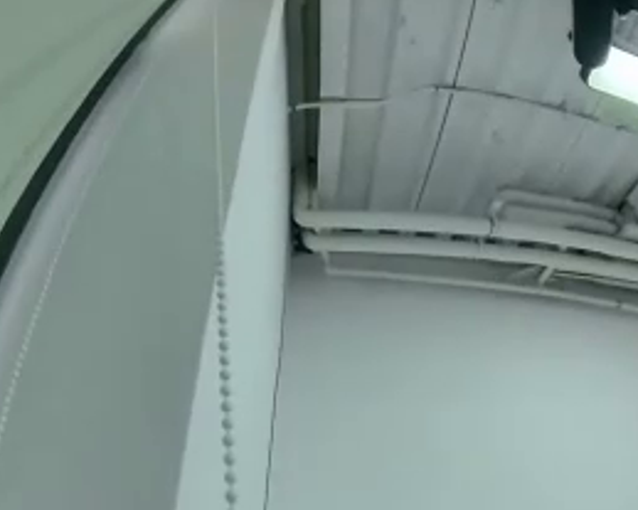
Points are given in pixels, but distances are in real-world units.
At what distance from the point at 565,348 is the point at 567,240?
0.65 metres

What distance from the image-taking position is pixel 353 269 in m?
2.18

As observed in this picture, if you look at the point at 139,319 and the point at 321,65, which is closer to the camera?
the point at 139,319

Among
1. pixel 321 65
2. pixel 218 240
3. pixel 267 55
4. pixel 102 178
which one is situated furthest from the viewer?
pixel 321 65

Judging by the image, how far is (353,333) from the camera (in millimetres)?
2008

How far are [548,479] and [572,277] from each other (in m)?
1.28

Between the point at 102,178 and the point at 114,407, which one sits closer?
the point at 114,407

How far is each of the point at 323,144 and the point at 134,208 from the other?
1.51 metres

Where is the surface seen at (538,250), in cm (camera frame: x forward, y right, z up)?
(204.2, 121.8, 7.5)

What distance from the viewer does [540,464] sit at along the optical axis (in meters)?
1.62

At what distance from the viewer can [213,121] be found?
0.43m

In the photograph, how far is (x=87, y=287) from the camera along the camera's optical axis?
0.929ft

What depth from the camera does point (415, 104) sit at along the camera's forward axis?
182.1 centimetres

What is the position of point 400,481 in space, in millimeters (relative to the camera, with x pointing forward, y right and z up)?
(1526, 418, -1023)

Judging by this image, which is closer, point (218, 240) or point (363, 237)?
point (218, 240)

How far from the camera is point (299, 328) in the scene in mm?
2002

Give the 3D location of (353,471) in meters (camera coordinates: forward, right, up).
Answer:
(1.538, 0.192, -0.984)

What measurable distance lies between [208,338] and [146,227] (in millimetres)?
132

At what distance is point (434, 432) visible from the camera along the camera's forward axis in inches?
66.65

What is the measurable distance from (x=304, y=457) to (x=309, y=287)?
0.97 m

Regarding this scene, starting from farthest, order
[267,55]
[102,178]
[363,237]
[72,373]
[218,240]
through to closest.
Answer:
[363,237] > [267,55] > [102,178] > [218,240] > [72,373]

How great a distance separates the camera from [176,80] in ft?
1.68

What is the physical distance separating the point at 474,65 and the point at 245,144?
163.4 cm
